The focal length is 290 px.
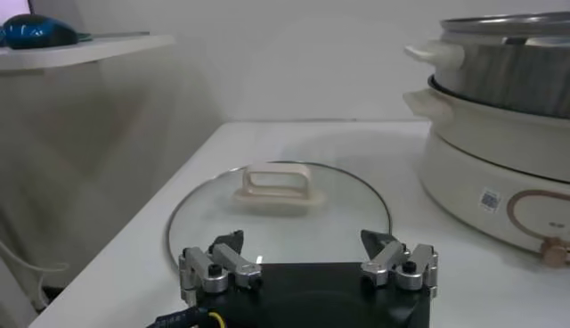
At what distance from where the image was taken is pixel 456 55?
0.297m

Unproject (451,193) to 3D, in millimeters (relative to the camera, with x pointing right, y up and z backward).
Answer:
(195, -32, -345)

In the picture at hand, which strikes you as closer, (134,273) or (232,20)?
(134,273)

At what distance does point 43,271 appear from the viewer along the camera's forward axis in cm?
105.6

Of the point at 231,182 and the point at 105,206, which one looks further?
the point at 105,206

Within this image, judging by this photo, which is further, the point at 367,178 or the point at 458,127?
the point at 367,178

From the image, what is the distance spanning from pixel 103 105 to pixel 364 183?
69.2cm

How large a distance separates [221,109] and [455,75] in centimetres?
53.7

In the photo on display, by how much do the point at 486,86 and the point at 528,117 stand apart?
1.86 inches

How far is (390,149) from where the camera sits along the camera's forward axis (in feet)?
1.789

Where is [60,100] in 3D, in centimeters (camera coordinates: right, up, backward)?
(-59.5, 17.3, -75.5)

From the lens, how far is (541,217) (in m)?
0.271

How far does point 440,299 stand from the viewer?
26.3 centimetres

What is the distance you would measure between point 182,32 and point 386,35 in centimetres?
44.4

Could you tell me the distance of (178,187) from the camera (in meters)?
0.458

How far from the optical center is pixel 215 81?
0.692 meters

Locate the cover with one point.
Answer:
[278, 214]

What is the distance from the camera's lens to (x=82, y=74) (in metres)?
0.718
